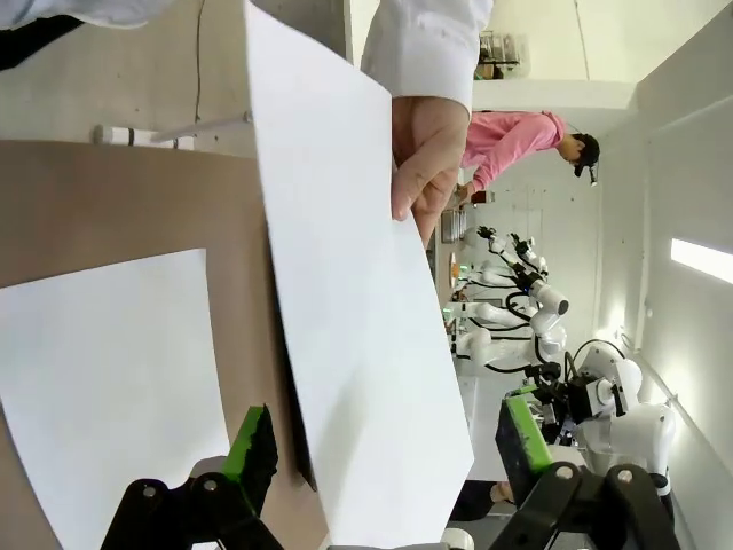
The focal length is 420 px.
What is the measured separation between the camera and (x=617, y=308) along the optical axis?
4.20 metres

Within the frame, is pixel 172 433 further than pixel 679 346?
No

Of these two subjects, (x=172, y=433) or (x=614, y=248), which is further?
(x=614, y=248)

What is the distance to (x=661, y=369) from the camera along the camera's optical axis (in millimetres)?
2930

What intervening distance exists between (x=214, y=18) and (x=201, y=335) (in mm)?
1754

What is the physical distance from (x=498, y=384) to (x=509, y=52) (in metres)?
3.67

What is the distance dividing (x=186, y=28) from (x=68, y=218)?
1.60 m

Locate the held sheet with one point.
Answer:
[356, 345]

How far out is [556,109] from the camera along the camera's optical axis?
11.004 feet

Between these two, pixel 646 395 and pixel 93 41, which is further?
pixel 646 395

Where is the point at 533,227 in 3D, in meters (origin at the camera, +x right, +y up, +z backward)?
(2.194, 0.665, -5.081)

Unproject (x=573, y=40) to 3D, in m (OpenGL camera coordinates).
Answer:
(2.391, 2.728, -3.782)

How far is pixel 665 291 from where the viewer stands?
2913 millimetres

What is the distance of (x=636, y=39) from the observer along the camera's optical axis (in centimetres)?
342.0

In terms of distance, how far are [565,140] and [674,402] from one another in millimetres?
2294

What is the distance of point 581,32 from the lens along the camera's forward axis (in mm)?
3700

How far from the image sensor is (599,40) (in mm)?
3613

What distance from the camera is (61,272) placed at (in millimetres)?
208
